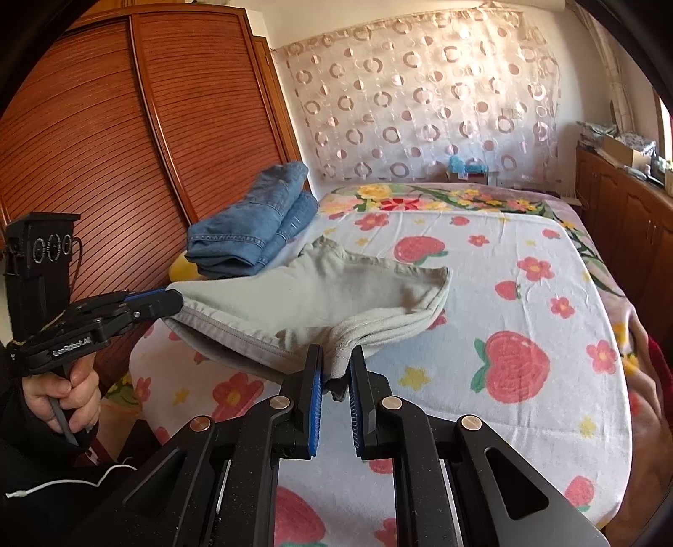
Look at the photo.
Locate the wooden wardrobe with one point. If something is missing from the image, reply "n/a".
[126, 147]
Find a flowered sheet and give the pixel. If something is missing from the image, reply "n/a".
[526, 316]
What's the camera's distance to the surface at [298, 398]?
3.5 inches.
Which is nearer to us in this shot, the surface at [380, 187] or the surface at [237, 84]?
The surface at [237, 84].
